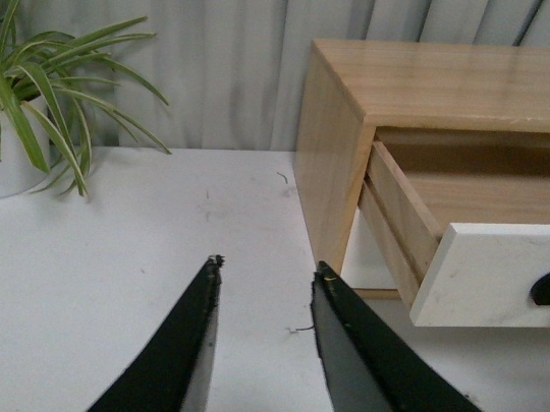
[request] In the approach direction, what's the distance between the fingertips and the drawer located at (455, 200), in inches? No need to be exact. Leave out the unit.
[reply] 9
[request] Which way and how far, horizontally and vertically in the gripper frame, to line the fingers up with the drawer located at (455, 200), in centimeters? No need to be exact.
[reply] right 21, down 14
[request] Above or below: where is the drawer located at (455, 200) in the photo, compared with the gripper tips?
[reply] above
